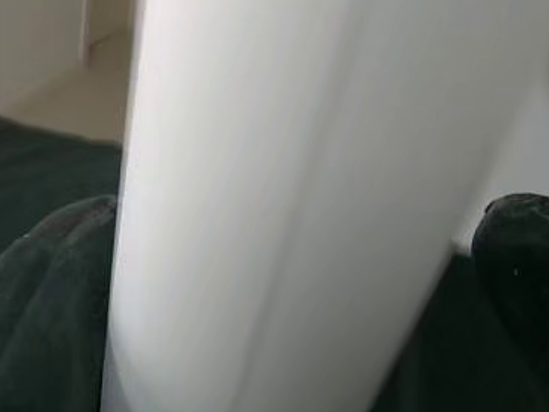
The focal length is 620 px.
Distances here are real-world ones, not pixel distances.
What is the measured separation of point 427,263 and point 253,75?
0.031m

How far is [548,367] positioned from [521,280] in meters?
0.011

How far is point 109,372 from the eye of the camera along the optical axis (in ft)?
0.254

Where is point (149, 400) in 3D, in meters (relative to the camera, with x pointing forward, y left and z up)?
(0.071, 0.014, -0.022)

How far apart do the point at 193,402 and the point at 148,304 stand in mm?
12

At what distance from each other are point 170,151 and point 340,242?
0.019 meters

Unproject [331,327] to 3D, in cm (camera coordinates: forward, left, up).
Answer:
(6.6, -0.6, -1.3)

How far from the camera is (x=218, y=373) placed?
0.066 meters

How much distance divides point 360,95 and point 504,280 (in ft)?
0.149

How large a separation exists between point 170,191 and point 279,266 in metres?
0.013

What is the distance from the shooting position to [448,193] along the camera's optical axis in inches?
2.50

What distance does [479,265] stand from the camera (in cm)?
9.6

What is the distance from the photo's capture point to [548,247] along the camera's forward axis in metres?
0.077

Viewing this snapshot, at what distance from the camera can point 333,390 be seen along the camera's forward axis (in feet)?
0.238

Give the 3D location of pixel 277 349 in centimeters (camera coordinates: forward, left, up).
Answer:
(6.5, 0.0, -1.5)

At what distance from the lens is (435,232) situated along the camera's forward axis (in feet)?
0.218

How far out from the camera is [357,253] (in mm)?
62

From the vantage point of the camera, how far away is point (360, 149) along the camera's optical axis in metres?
0.057
